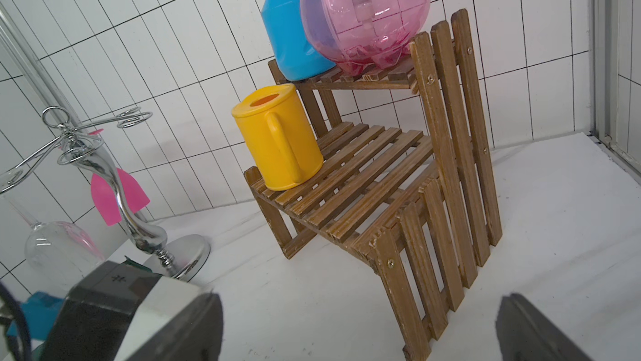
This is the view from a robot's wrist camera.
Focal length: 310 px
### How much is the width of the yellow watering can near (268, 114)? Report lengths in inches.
My estimate is 3 inches.

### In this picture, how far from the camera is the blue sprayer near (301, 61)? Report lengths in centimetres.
I'd estimate 41 centimetres.

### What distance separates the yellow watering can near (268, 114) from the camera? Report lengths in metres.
Roughly 0.39 metres from the viewpoint.

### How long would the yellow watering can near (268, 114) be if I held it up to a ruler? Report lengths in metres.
Around 0.14 metres, longest side.

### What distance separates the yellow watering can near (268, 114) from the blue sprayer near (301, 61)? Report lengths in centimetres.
8 centimetres

